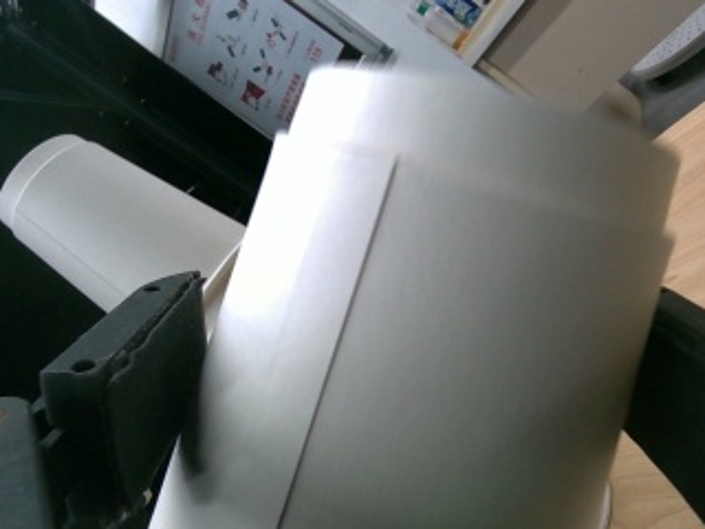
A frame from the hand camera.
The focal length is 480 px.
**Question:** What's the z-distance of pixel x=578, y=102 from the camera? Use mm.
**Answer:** Roughly 1442 mm.

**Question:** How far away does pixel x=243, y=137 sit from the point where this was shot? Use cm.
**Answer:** Roughly 196.3 cm.

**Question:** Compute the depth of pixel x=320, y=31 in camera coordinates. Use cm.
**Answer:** Roughly 159.9 cm.

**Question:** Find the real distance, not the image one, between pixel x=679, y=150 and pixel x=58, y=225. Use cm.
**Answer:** Roughly 44.4 cm.

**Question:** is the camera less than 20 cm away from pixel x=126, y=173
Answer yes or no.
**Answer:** No.

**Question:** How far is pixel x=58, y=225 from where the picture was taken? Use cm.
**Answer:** Roughly 23.1 cm.

